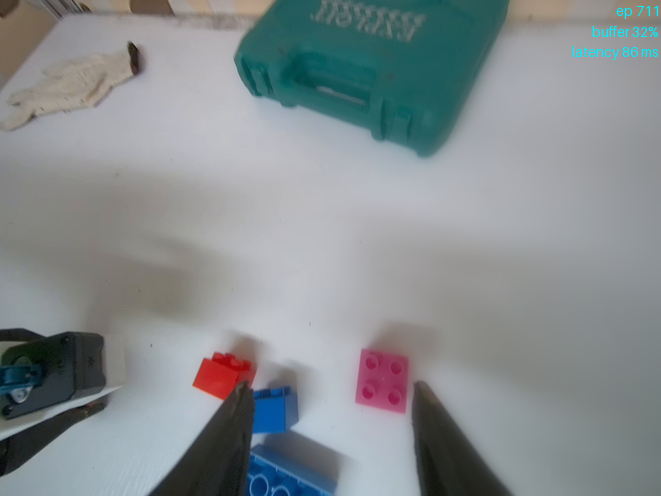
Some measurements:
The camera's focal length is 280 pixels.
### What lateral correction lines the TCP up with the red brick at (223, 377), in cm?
7.8 cm left

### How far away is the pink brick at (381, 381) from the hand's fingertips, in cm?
Approx. 9.7 cm

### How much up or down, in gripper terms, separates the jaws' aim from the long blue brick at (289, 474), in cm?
11.9 cm down

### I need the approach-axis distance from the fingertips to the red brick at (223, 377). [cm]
Approx. 7.6 cm

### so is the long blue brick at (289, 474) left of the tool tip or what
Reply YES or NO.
YES

